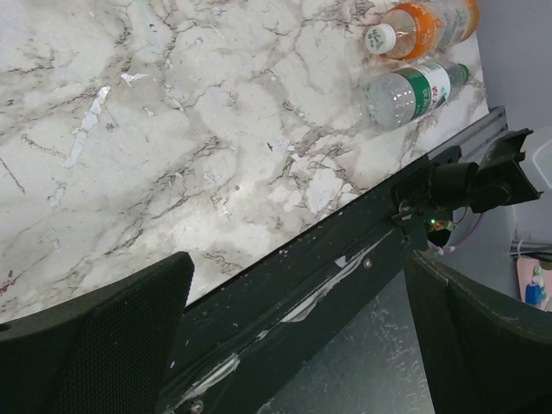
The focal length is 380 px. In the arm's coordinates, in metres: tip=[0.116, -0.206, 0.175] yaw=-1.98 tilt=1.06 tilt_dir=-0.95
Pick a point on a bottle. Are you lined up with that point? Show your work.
Bottle: pixel (407, 92)
Spot straight below the gripper: (146, 232)
Gap right in the image ≈ 0.254 m
Gap up in the image ≈ 0.140 m
Image right, in the arm's axes = (cos(yaw), sin(yaw)) = (cos(-1.98), sin(-1.98)) = (-0.398, -0.917)
Image up, in the arm's axes = (-sin(yaw), cos(yaw)) = (0.917, -0.398)
Move = gap right × image right + gap up × image up = 0.254 × (-0.398, -0.917) + 0.140 × (0.917, -0.398) = (0.027, -0.289) m
Target = tip + move = (0.116, -0.206) + (0.027, -0.289) = (0.143, -0.495) m
Distance to move = √(0.027² + (-0.289)²) = 0.290 m
Lined up (within 0.02 m)? 0.290 ≥ 0.02, so no
